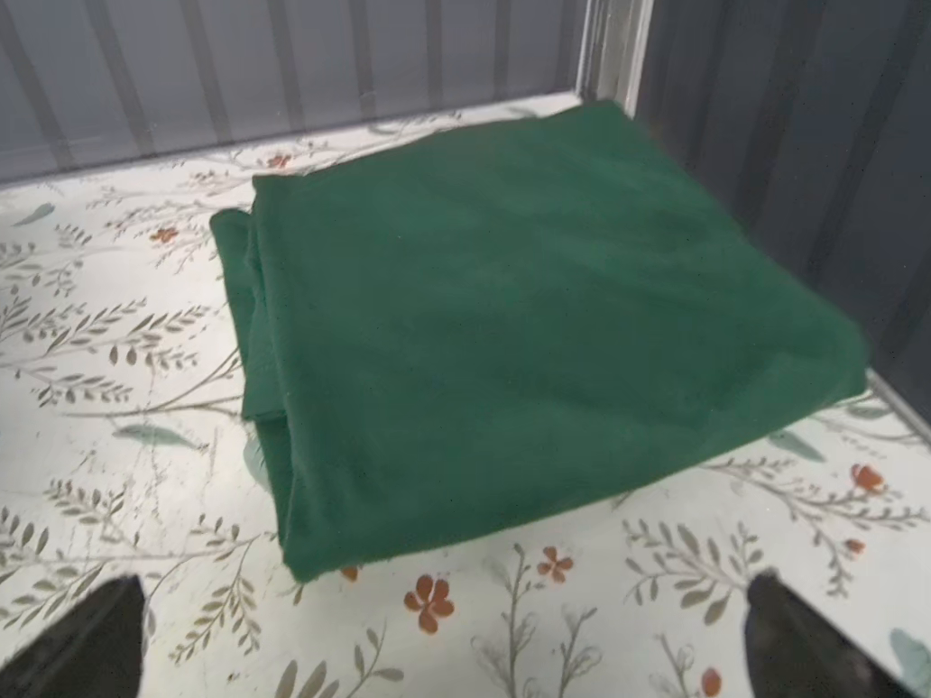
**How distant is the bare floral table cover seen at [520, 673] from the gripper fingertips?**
about 0.122 m

